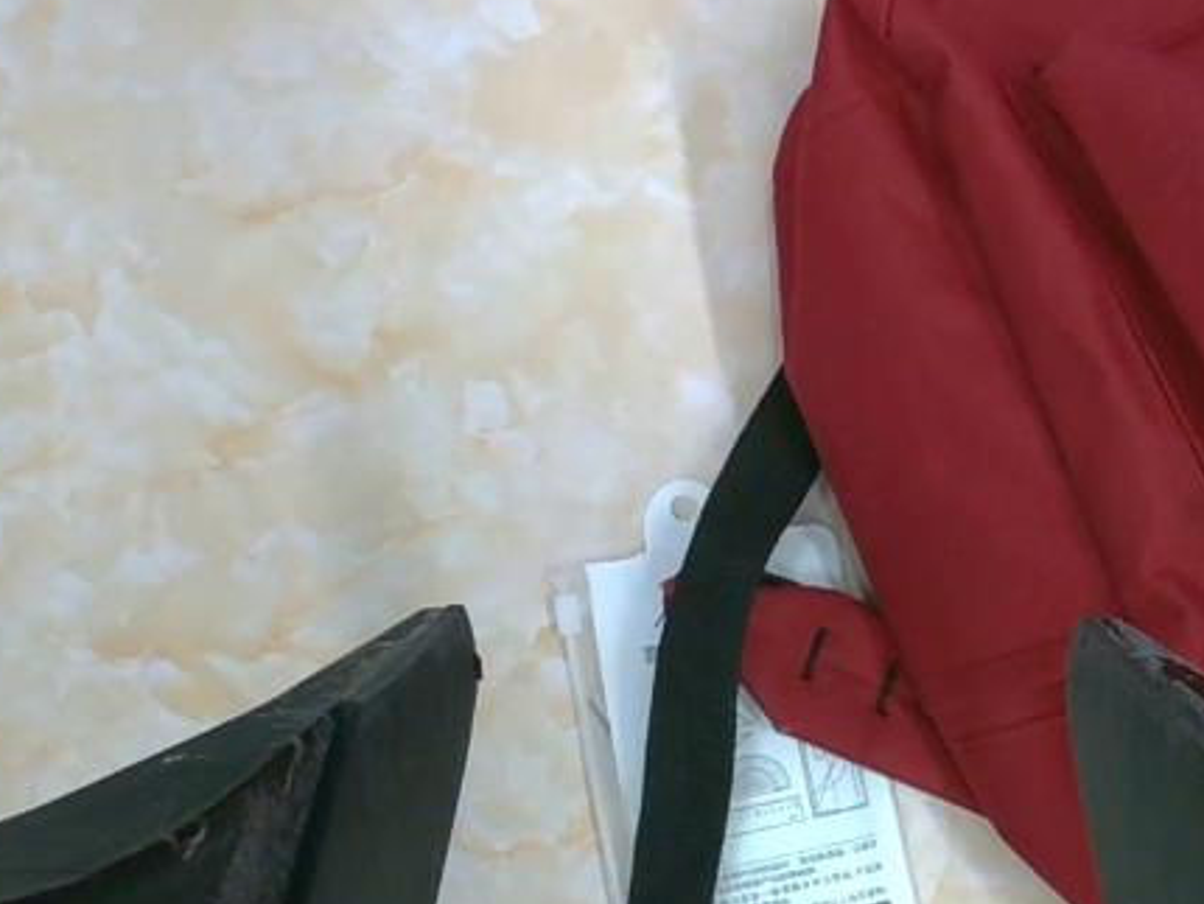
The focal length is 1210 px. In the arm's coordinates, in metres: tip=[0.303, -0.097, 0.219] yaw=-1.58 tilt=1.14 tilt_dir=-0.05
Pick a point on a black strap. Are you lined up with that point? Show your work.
Black strap: pixel (693, 804)
Spot straight below the gripper: (705, 744)
Offset right in the image ≈ -0.003 m
Offset up in the image ≈ -0.015 m
Image right, in the arm's axes = (cos(yaw), sin(yaw)) = (cos(-1.58), sin(-1.58)) = (-0.009, -1.000)
Image up, in the arm's axes = (-sin(yaw), cos(yaw)) = (1.000, -0.009)
Move = offset right · image right + offset up · image up = -0.003 · (-0.009, -1.000) + (-0.015) · (1.000, -0.009) = (-0.015, 0.003) m
New position = tip + move = (0.303, -0.097) + (-0.015, 0.003) = (0.288, -0.094) m
Distance to move = √((-0.015)² + 0.003²) = 0.015 m
Lined up (within 0.02 m)? 0.015 < 0.02, so yes
